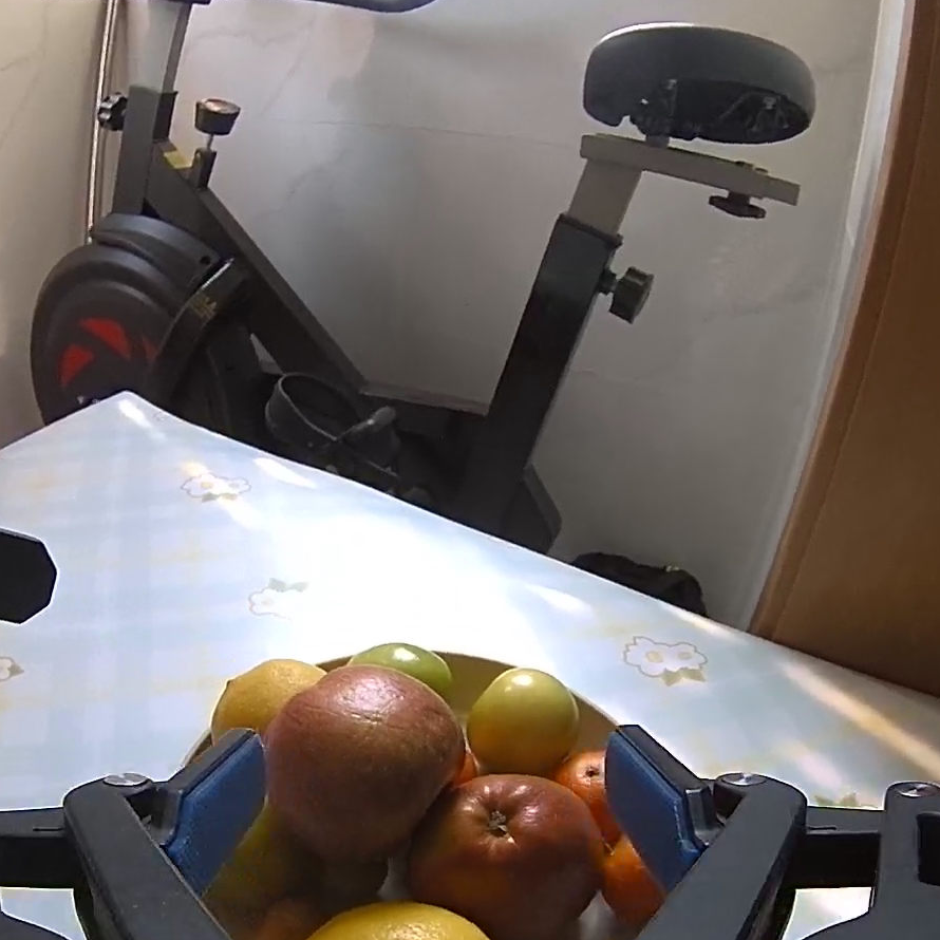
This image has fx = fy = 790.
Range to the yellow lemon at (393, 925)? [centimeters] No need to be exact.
It's roughly 21 centimeters from the lens.
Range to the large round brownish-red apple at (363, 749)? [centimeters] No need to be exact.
It's roughly 23 centimeters from the lens.
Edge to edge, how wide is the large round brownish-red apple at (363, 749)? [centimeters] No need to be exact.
Probably around 6 centimeters.
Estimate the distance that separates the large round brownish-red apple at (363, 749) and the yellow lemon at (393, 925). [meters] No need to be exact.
Best guess: 0.05 meters.
